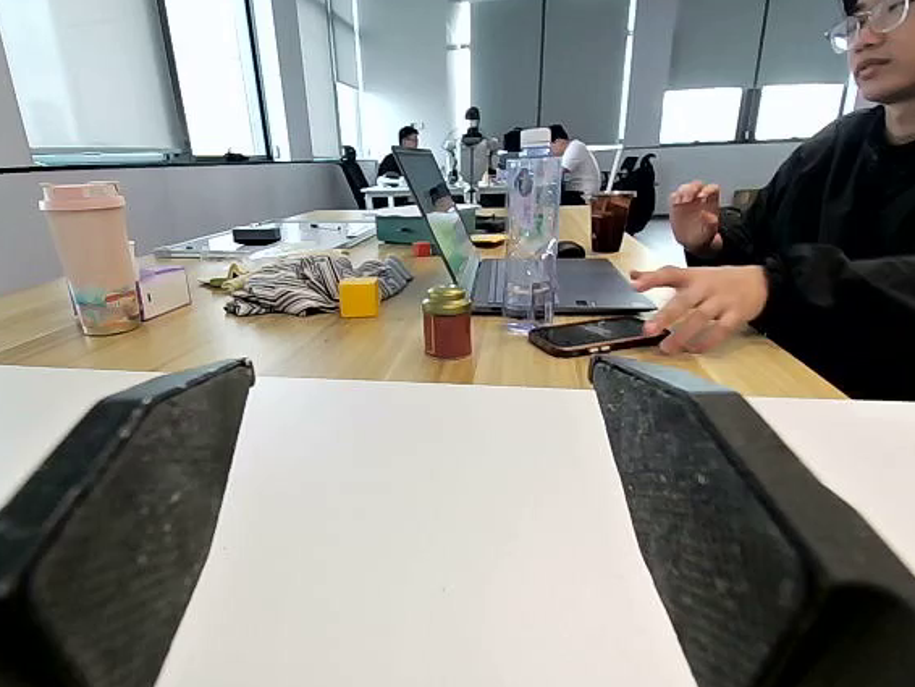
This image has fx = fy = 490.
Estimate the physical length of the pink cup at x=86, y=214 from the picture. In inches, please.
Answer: Around 7.2 inches
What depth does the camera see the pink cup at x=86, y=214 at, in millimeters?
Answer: Around 591 millimeters
